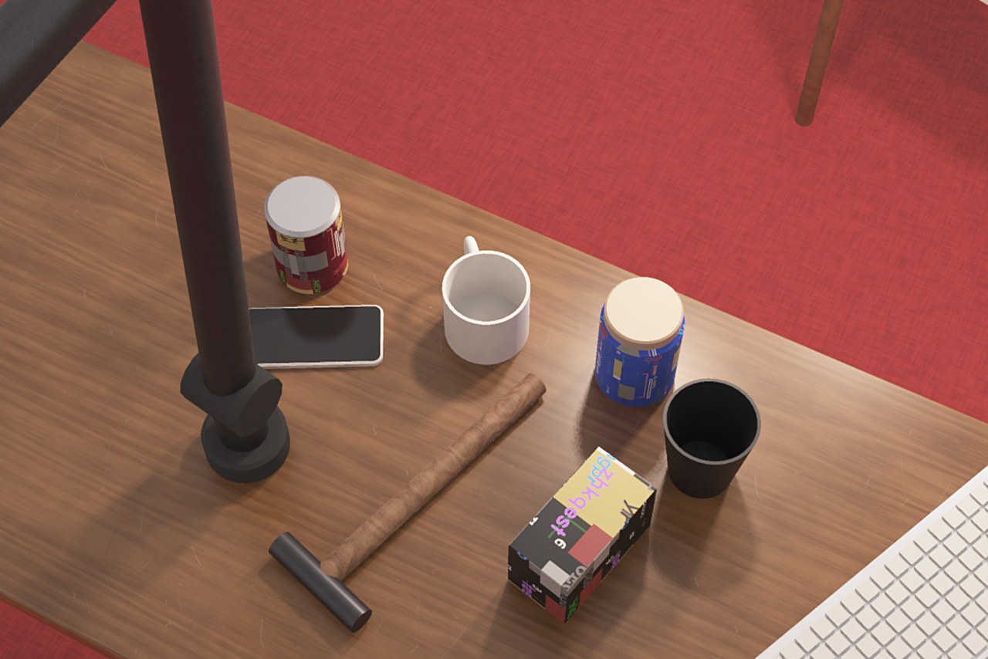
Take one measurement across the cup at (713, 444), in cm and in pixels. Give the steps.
Physical size ≈ 11.0 cm
Endpoints: (707, 378), (719, 493)
Apparent size = √((719 - 707)² + (493 - 378)²) = 116 px
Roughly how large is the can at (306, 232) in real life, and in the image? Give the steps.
Physical size ≈ 12.4 cm
Endpoints: (297, 177), (316, 293)
Apparent size = √((316 - 297)² + (293 - 177)²) = 118 px
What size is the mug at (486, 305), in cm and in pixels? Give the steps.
Physical size ≈ 11.1 cm
Endpoints: (486, 251), (486, 363)
Apparent size = 363 - 251 = 112 px
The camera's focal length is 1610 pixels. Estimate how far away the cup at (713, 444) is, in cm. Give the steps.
Distance from the camera = focal length × physical size / apparent size = 1610 × 11.0 / 116 = 152.7 cm
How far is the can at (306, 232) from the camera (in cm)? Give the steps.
Distance from the camera = focal length × physical size / apparent size = 1610 × 12.4 / 118 = 169.2 cm
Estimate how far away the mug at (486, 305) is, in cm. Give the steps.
Distance from the camera = focal length × physical size / apparent size = 1610 × 11.1 / 112 = 159.6 cm
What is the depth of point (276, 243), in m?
1.58
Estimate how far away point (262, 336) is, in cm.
161.3
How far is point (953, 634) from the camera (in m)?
1.44
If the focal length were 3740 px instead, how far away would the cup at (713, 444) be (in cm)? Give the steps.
Distance from the camera = focal length × physical size / apparent size = 3740 × 11.0 / 116 = 354.7 cm
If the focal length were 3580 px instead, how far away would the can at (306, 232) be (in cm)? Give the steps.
Distance from the camera = focal length × physical size / apparent size = 3580 × 12.4 / 118 = 376.2 cm
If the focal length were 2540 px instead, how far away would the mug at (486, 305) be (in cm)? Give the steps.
Distance from the camera = focal length × physical size / apparent size = 2540 × 11.1 / 112 = 251.7 cm
